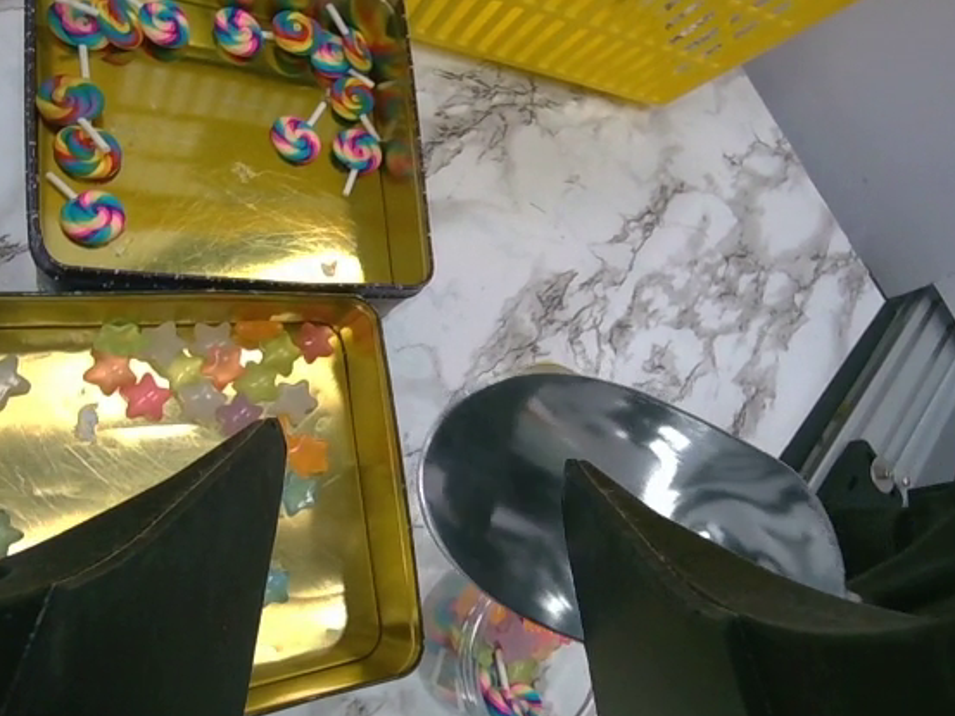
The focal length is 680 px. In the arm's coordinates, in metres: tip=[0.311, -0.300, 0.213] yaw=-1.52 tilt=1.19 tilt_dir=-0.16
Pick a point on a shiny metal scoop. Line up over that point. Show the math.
Shiny metal scoop: pixel (498, 452)
Spot straight below the gripper: (246, 527)
Gap right in the picture ≈ 0.022 m
Gap up in the picture ≈ 0.008 m
Picture right, in the arm's axes = (cos(yaw), sin(yaw)) = (cos(-1.52), sin(-1.52)) = (0.051, -0.999)
Picture up, in the arm's axes = (-sin(yaw), cos(yaw)) = (0.999, 0.051)
Move = gap right × picture right + gap up × picture up = 0.022 × (0.051, -0.999) + 0.008 × (0.999, 0.051) = (0.009, -0.022) m
New position = tip + move = (0.311, -0.300) + (0.009, -0.022) = (0.320, -0.322) m
Distance to move = √(0.009² + (-0.022)²) = 0.024 m
Already lined up (within 0.02 m)? 0.024 ≥ 0.02, so no
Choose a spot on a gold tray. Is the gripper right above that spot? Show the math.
Gold tray: pixel (344, 632)
Spot straight below the gripper: (246, 527)
Gap right in the picture ≈ 0.050 m
Gap up in the picture ≈ -0.049 m
Picture right, in the arm's axes = (cos(yaw), sin(yaw)) = (cos(-1.52), sin(-1.52)) = (0.051, -0.999)
Picture up, in the arm's axes = (-sin(yaw), cos(yaw)) = (0.999, 0.051)
Move = gap right × picture right + gap up × picture up = 0.050 × (0.051, -0.999) + (-0.049) × (0.999, 0.051) = (-0.046, -0.052) m
New position = tip + move = (0.311, -0.300) + (-0.046, -0.052) = (0.265, -0.352) m
Distance to move = √((-0.046)² + (-0.052)²) = 0.069 m
Lined up (within 0.02 m)? 0.069 ≥ 0.02, so no
